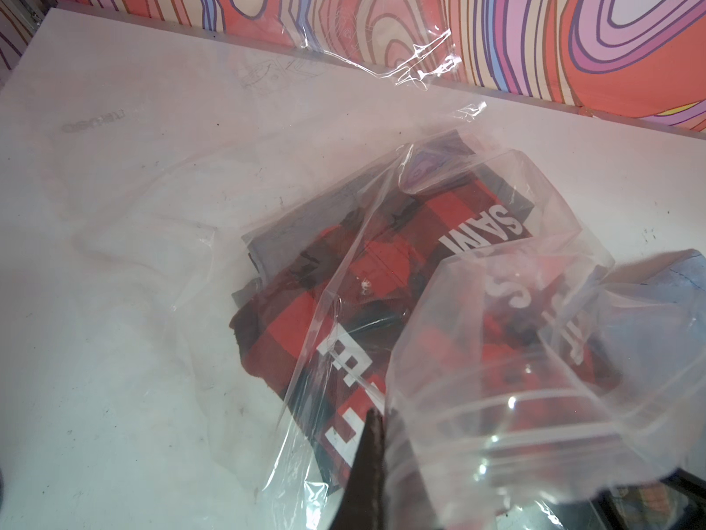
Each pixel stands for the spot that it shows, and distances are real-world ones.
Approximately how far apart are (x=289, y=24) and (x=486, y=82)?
29.8cm

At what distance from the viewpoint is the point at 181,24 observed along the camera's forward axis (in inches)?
16.40

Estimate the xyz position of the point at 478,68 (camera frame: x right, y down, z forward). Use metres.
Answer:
(0.189, -0.276, 0.422)

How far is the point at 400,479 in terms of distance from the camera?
6.6cm

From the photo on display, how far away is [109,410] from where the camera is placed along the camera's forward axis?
0.886ft

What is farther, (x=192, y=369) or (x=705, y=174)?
(x=705, y=174)

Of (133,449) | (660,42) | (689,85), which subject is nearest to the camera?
(133,449)

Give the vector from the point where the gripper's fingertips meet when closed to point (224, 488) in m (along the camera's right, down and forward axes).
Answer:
(-0.114, 0.124, 0.162)

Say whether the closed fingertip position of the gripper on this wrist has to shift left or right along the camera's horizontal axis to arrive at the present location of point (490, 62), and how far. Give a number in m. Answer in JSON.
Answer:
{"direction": "right", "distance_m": 0.193}

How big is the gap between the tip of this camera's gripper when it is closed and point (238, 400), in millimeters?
222

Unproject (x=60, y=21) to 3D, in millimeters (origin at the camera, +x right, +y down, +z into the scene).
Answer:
(-354, -279, 392)

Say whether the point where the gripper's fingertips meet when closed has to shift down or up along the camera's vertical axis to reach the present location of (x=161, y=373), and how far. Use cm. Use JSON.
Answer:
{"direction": "down", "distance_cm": 4.1}

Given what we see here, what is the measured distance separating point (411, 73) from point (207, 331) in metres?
0.410

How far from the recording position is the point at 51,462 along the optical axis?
0.846ft

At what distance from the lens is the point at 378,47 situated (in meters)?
0.415

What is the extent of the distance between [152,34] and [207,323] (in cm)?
36.2

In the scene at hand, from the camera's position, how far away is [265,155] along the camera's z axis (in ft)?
1.172

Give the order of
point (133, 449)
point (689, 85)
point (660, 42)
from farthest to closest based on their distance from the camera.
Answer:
point (689, 85) → point (660, 42) → point (133, 449)

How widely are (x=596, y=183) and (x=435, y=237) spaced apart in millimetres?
309

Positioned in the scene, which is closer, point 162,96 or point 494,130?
point 162,96

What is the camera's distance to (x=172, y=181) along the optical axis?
1.110 ft

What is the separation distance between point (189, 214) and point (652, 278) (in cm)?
55.8

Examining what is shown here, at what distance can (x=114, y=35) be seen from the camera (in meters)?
0.393

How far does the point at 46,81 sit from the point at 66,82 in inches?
0.74

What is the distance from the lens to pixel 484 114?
40.5 centimetres

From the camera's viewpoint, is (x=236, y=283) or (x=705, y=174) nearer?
(x=236, y=283)

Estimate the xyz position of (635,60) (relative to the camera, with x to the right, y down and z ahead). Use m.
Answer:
(0.405, -0.275, 0.381)
